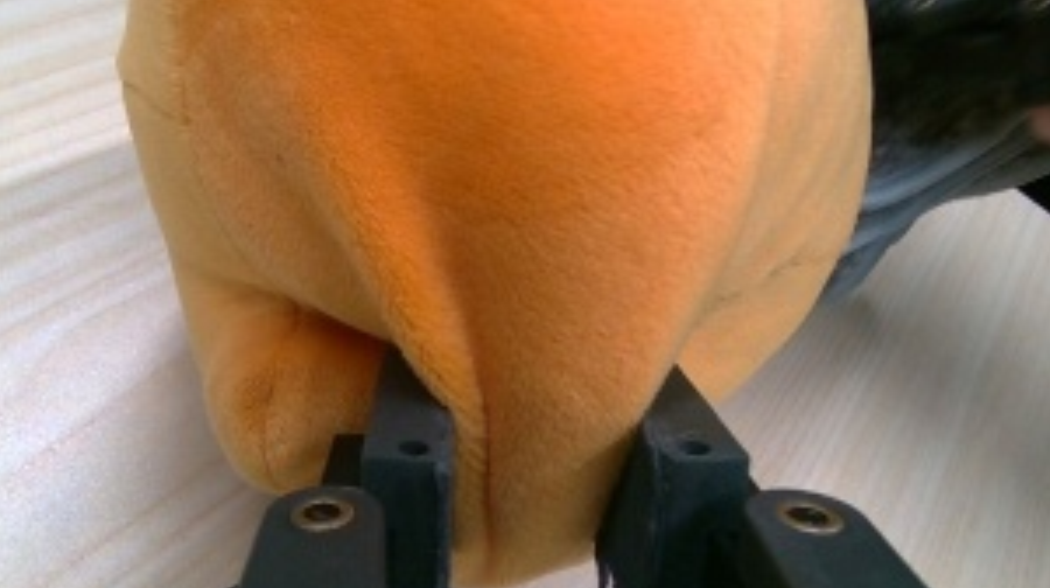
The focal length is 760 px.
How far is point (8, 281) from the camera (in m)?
0.15
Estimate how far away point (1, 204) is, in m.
0.16
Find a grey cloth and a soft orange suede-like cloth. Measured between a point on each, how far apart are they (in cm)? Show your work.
Grey cloth: at (957, 148), depth: about 16.4 cm
Soft orange suede-like cloth: at (502, 145), depth: about 7.2 cm
Gap in the image plane: about 10.8 cm
Depth gap = 16.4 - 7.2 = 9.2 cm
Total distance = sqrt(gap in the image plane^2 + depth gap^2) = sqrt(10.8^2 + 9.2^2) = 14.2 cm
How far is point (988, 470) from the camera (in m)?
0.22
